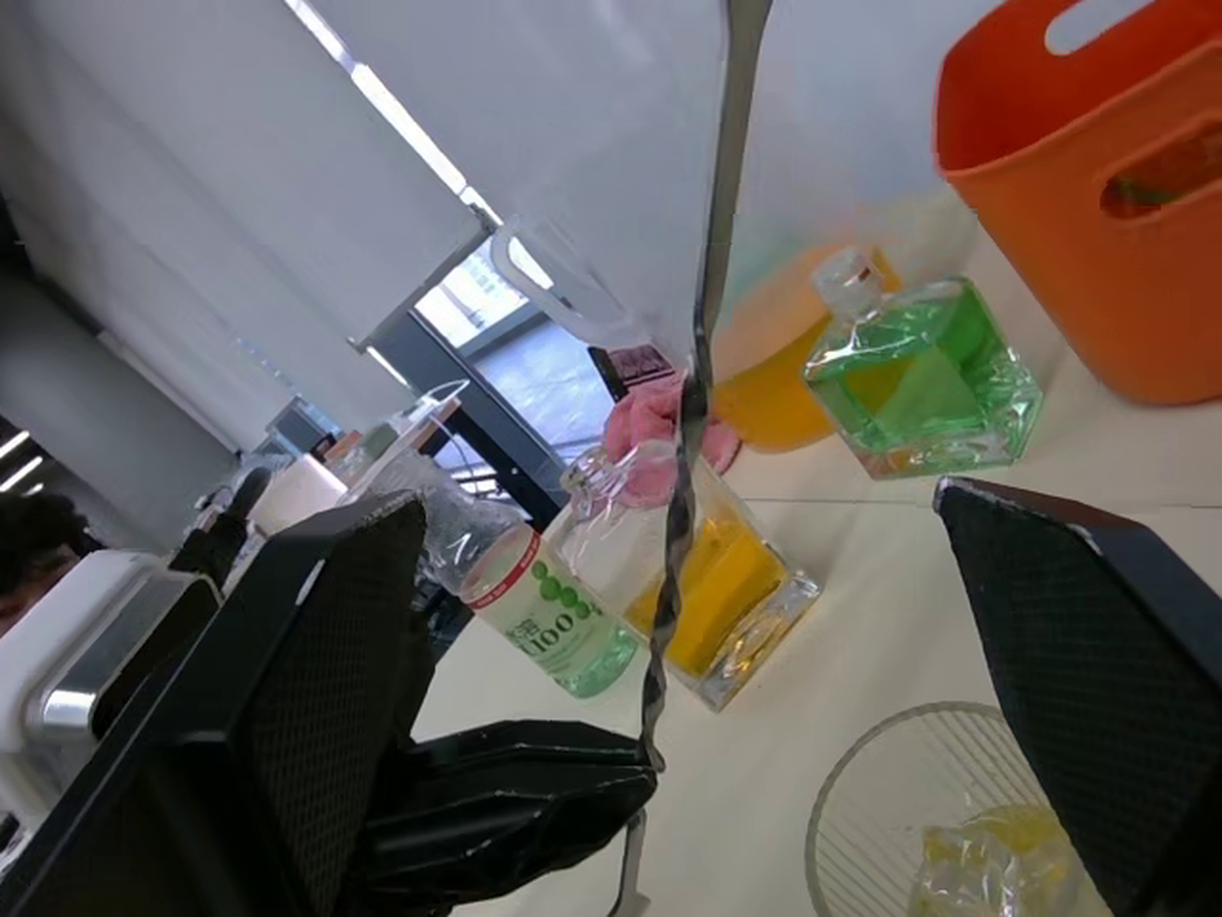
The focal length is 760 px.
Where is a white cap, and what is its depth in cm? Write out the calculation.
Location: (846, 281)
Opposite edges: (831, 256), (868, 312)
Size in pixels = √((868 - 831)² + (312 - 256)²) = 67 px
Real size ≈ 3.6 cm
Distance from the camera = focal length × real size / size in pixels = 760 × 3.6 / 67 = 40.8 cm
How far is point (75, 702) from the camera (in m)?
0.135
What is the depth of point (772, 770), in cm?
34.1
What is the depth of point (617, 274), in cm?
51.9
